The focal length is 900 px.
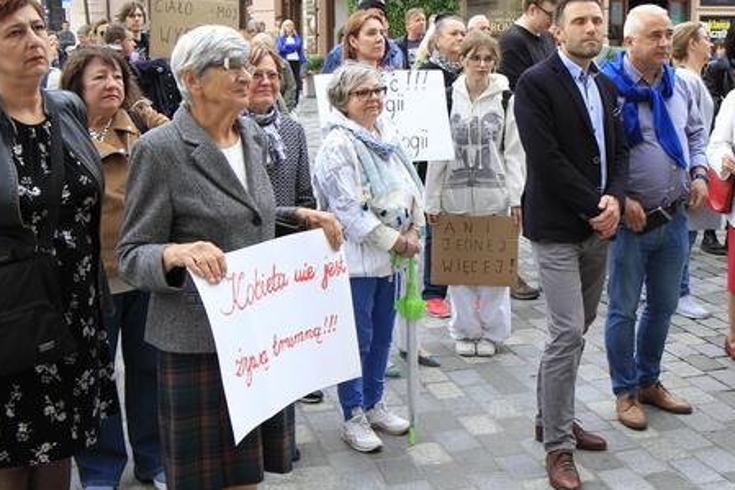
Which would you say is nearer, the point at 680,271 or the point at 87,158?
the point at 87,158

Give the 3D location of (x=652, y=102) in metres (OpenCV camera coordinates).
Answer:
(1.40, -0.70, 4.32)

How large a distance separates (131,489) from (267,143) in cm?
166

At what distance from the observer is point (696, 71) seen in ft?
19.9

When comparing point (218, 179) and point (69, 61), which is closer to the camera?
point (218, 179)

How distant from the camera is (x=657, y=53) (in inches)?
166

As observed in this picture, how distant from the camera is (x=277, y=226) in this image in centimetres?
335

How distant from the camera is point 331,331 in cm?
324

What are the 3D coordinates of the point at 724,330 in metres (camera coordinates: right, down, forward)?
(2.47, 0.59, 6.11)

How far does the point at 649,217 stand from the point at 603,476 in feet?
4.06

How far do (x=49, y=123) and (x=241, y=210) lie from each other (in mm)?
731

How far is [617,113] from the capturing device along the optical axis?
13.8ft

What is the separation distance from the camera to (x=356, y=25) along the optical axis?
17.5 ft

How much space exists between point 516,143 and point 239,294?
3248 mm

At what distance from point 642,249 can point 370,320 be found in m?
1.39

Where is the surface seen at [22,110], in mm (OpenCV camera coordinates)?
(-1120, -439, 3003)

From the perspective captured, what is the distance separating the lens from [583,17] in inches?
154

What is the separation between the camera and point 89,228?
126 inches

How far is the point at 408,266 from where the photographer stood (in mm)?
4441

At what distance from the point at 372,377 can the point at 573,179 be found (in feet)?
4.92

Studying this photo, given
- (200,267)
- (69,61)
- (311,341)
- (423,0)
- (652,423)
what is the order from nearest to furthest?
1. (200,267)
2. (311,341)
3. (69,61)
4. (652,423)
5. (423,0)

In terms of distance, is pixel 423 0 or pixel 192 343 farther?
pixel 423 0

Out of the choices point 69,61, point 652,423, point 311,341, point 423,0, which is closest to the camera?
point 311,341
